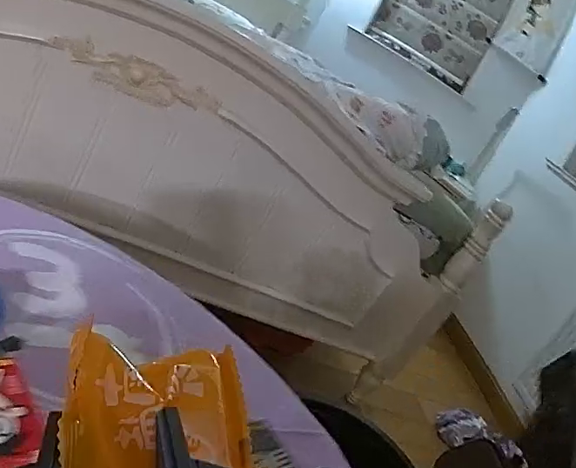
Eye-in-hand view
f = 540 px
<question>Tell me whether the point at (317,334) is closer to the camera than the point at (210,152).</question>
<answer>No.</answer>
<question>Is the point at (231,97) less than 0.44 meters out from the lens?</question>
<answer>No.</answer>
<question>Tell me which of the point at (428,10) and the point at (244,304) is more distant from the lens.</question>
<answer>The point at (428,10).</answer>
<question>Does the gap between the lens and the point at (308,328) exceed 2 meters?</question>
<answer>No.</answer>
